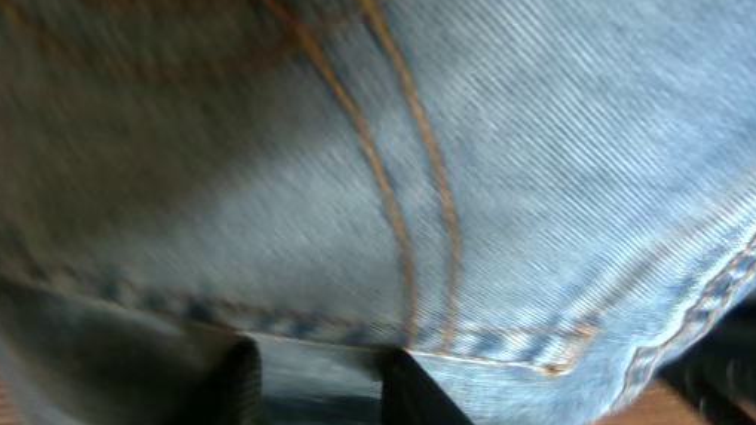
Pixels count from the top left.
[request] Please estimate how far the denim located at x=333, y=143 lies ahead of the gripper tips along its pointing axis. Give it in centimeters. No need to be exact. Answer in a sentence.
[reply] The forward distance from the fingertips along the gripper's axis to the denim located at x=333, y=143 is 3 centimeters.
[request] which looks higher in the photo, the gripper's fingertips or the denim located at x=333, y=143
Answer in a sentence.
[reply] In the photo, the denim located at x=333, y=143 appears higher than the gripper's fingertips.
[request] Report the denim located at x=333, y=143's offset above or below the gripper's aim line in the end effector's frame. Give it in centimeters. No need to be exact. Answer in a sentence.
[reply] The gripper's vertical error to the denim located at x=333, y=143, expressed in its own frame, is 4 centimeters up.
